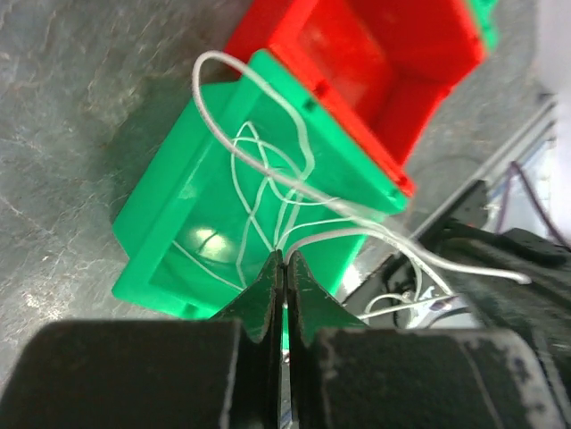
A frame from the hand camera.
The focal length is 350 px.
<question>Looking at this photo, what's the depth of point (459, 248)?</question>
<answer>13.6cm</answer>
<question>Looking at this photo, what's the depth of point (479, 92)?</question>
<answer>39.7cm</answer>
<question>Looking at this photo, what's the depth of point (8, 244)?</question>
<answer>17.7cm</answer>
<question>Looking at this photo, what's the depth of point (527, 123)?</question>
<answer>49.1cm</answer>
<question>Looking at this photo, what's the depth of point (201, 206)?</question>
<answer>22.8cm</answer>
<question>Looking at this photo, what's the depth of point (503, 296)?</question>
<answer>11.9cm</answer>
